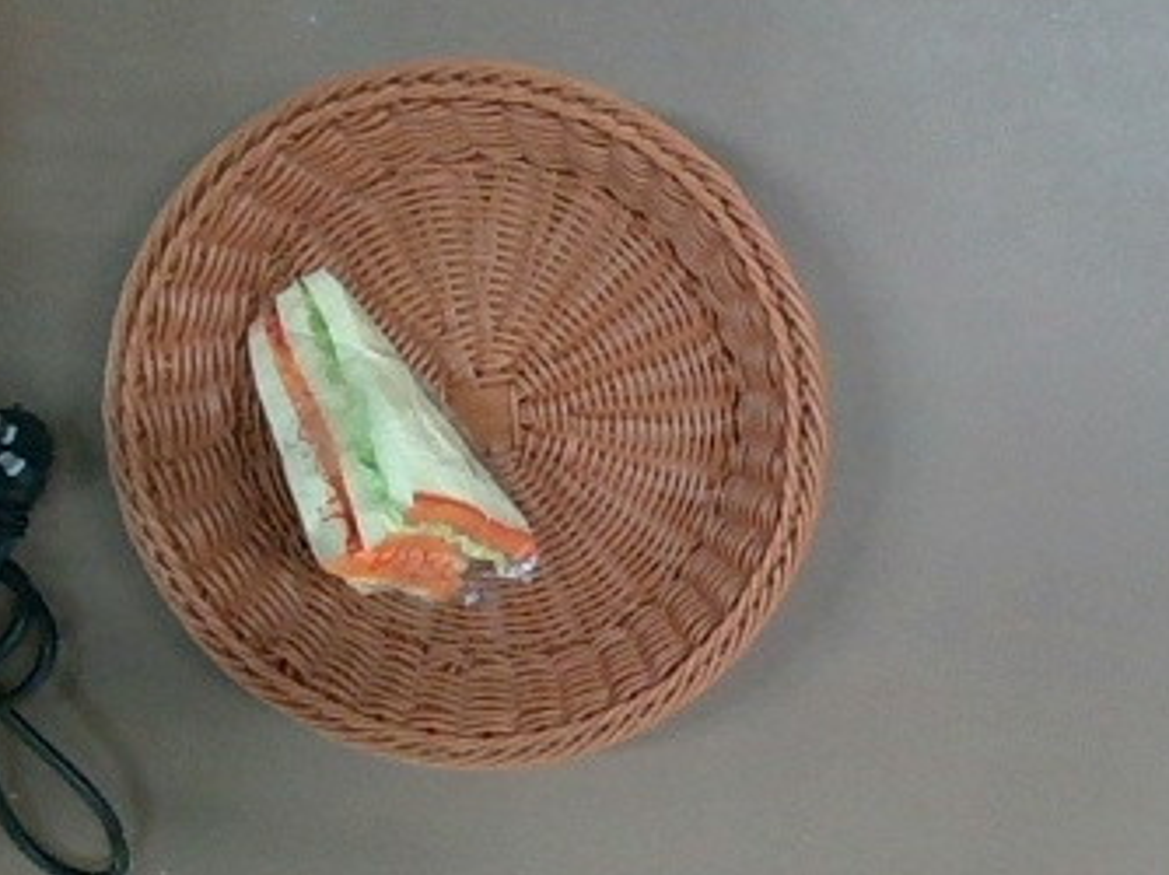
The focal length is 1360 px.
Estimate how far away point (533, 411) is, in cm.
60.0
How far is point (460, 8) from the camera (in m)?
0.578
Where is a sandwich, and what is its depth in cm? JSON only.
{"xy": [400, 512], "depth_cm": 50.0}
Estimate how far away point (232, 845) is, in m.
0.640
